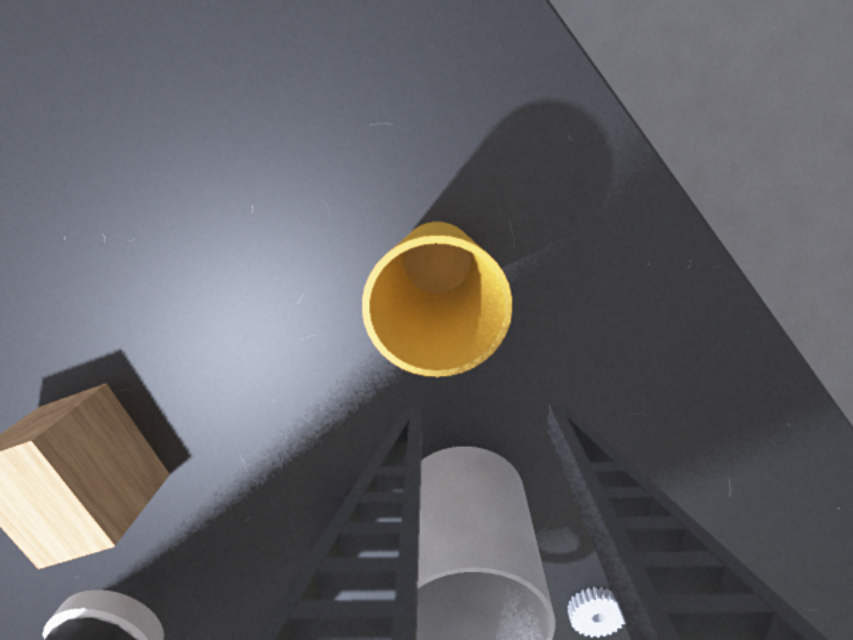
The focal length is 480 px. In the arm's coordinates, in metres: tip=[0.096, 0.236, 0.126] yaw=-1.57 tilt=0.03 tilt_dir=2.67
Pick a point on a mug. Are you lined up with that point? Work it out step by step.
Mug: pixel (479, 538)
Spot straight below the gripper: (457, 251)
Offset right in the picture ≈ 0.008 m
Offset up in the picture ≈ -0.141 m
Picture right, in the arm's axes = (cos(yaw), sin(yaw)) = (cos(-1.57), sin(-1.57)) = (0.001, -1.000)
Picture up, in the arm's axes = (-sin(yaw), cos(yaw)) = (1.000, 0.001)
Move = offset right × picture right + offset up × picture up = 0.008 × (0.001, -1.000) + (-0.141) × (1.000, 0.001) = (-0.141, -0.008) m
Target = tip + move = (0.096, 0.236) + (-0.141, -0.008) = (-0.045, 0.228) m
Distance to move = √((-0.141)² + (-0.008)²) = 0.141 m
Lined up (within 0.02 m)? 0.141 ≥ 0.02, so no
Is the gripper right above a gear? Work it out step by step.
Gear: pixel (595, 612)
Spot straight below the gripper: (457, 251)
Offset right in the picture ≈ 0.108 m
Offset up in the picture ≈ -0.294 m
Picture right, in the arm's axes = (cos(yaw), sin(yaw)) = (cos(-1.57), sin(-1.57)) = (0.001, -1.000)
Picture up, in the arm's axes = (-sin(yaw), cos(yaw)) = (1.000, 0.001)
Move = offset right × picture right + offset up × picture up = 0.108 × (0.001, -1.000) + (-0.294) × (1.000, 0.001) = (-0.294, -0.108) m
Target = tip + move = (0.096, 0.236) + (-0.294, -0.108) = (-0.198, 0.128) m
Distance to move = √((-0.294)² + (-0.108)²) = 0.313 m
Lined up (within 0.02 m)? 0.313 ≥ 0.02, so no
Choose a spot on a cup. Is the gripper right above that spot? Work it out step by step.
Cup: pixel (436, 303)
Spot straight below the gripper: (457, 251)
Offset right in the picture ≈ -0.013 m
Offset up in the picture ≈ -0.027 m
Picture right, in the arm's axes = (cos(yaw), sin(yaw)) = (cos(-1.57), sin(-1.57)) = (0.001, -1.000)
Picture up, in the arm's axes = (-sin(yaw), cos(yaw)) = (1.000, 0.001)
Move = offset right × picture right + offset up × picture up = -0.013 × (0.001, -1.000) + (-0.027) × (1.000, 0.001) = (-0.027, 0.013) m
Target = tip + move = (0.096, 0.236) + (-0.027, 0.013) = (0.069, 0.249) m
Distance to move = √((-0.027)² + 0.013²) = 0.030 m
Lined up (within 0.02 m)? 0.030 ≥ 0.02, so no
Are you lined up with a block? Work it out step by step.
Block: pixel (75, 476)
Spot straight below the gripper: (457, 251)
Offset right in the picture ≈ -0.228 m
Offset up in the picture ≈ -0.117 m
Picture right, in the arm's axes = (cos(yaw), sin(yaw)) = (cos(-1.57), sin(-1.57)) = (0.001, -1.000)
Picture up, in the arm's axes = (-sin(yaw), cos(yaw)) = (1.000, 0.001)
Move = offset right × picture right + offset up × picture up = -0.228 × (0.001, -1.000) + (-0.117) × (1.000, 0.001) = (-0.117, 0.228) m
Target = tip + move = (0.096, 0.236) + (-0.117, 0.228) = (-0.021, 0.464) m
Distance to move = √((-0.117)² + 0.228²) = 0.256 m
Lined up (within 0.02 m)? 0.256 ≥ 0.02, so no
